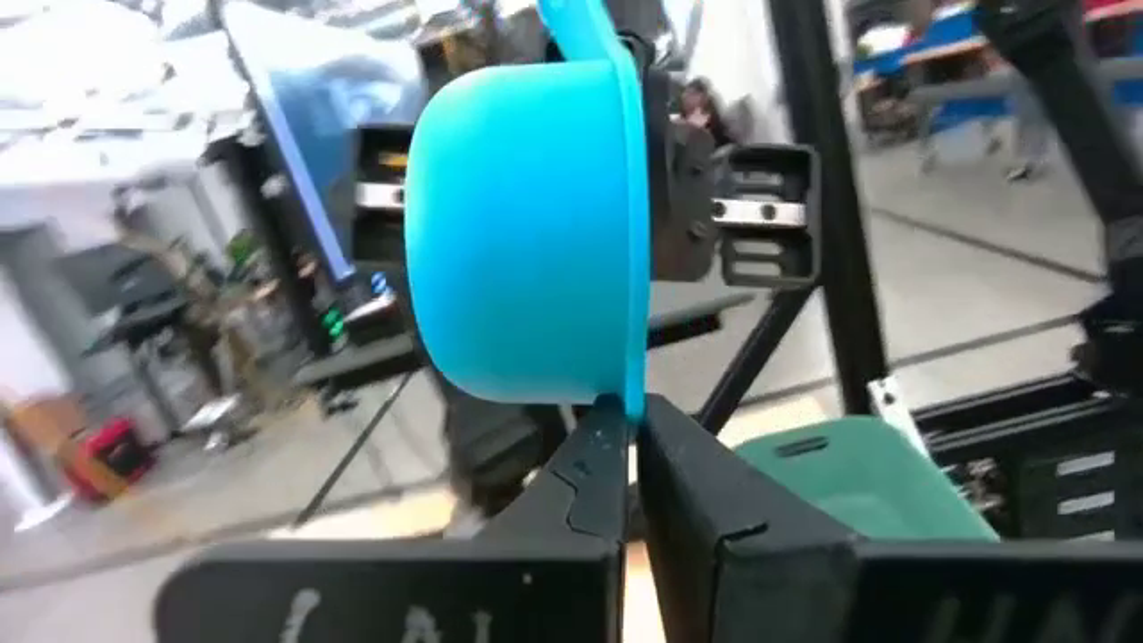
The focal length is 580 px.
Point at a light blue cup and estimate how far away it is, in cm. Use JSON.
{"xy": [525, 181], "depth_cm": 9.9}
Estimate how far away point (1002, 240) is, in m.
2.871
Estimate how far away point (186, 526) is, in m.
2.874
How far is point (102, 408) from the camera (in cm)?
386.1
